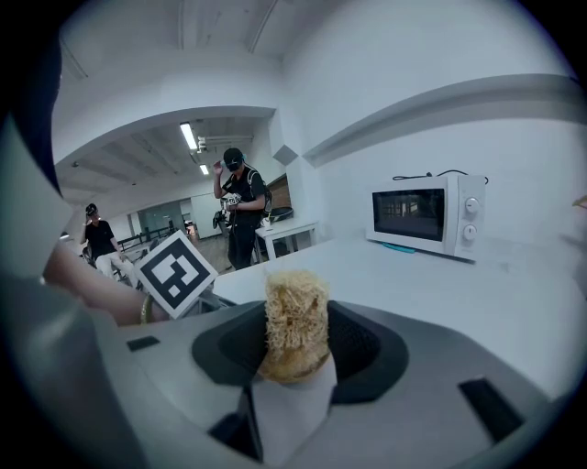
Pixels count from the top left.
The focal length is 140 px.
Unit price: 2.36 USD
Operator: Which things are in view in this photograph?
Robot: A microwave, a white table, a square black-and-white marker, a straw-coloured fibrous object, a gripper and people are in view.
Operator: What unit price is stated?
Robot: The stated unit price is 2.36 USD.
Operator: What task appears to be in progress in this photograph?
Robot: Handling an object with a gripper.
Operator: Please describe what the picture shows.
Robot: The picture shows a wide-angle view from a gripper holding a pale, fibrous object near a white table with a microwave on it, while people are visible in the room behind.
Operator: Is the surface at x=265, y=223 located more distant from the camera compared to the straw-coloured fibre scrubber @ x=296, y=319?
Robot: yes
